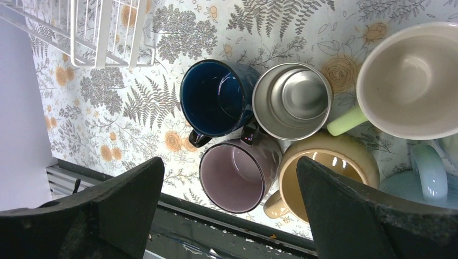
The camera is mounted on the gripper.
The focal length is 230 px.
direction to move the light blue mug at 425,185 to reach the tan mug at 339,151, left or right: left
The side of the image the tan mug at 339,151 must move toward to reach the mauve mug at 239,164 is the left.
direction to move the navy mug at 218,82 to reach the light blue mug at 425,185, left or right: right
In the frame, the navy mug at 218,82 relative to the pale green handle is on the left.
